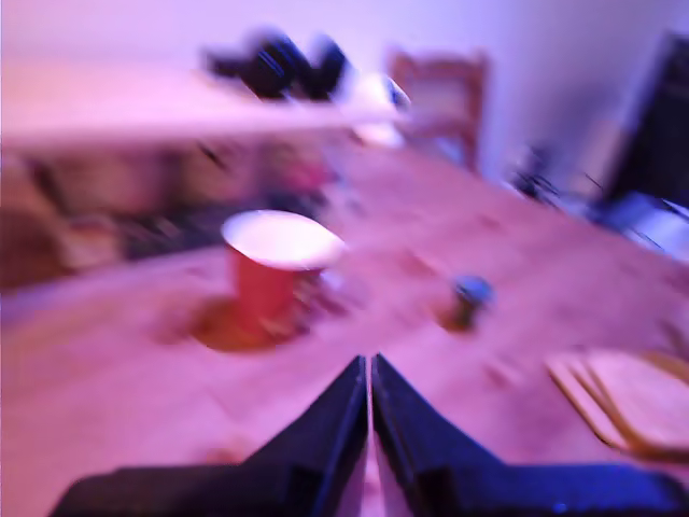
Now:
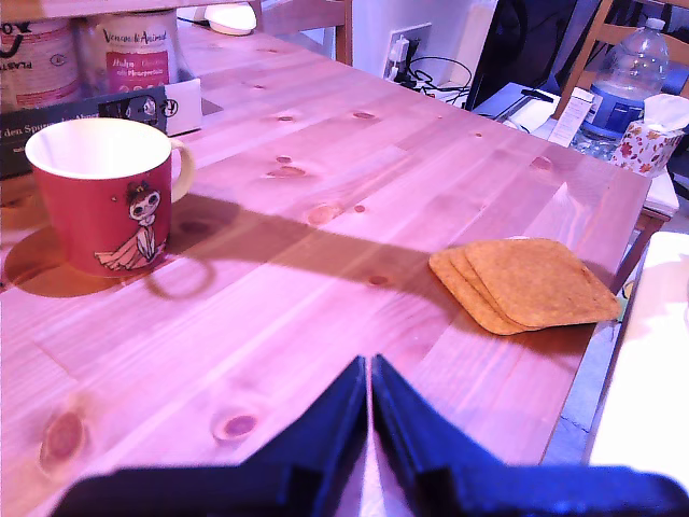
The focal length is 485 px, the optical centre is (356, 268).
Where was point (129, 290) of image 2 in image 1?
[282, 354]
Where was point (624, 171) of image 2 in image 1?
out of view
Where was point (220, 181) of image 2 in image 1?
[356, 269]
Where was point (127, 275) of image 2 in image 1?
[279, 341]
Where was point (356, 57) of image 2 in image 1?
[479, 163]
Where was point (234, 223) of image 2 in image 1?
[366, 306]
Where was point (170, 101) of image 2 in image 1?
[324, 199]
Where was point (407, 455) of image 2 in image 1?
on the gripper
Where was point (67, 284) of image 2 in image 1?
[233, 343]
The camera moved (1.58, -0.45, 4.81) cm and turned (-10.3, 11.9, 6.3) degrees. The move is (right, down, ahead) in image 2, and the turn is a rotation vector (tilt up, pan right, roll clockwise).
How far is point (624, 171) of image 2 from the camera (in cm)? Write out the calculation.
Same point in image 1: out of view, so can't triangulate
Depth: about 64.9 cm
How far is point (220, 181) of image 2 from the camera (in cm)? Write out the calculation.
Same point in image 1: (356, 269)
Lens distortion: small
Corrected for the turn = (356, 269) rotated by (10.3, -11.9, -6.3) degrees = (248, 185)
Shift in x = 248 - 220 = 28 px
Pixels from centre = 248 - 356 = -108 px
Depth = (focal length * move right - pixels from centre * move ahead) / shift = (485 * 1.58 - (-108) * 4.81) / 28 = (766.3 - (-519.48)) / 28 = 1285.78 / 28 = 45.9 cm
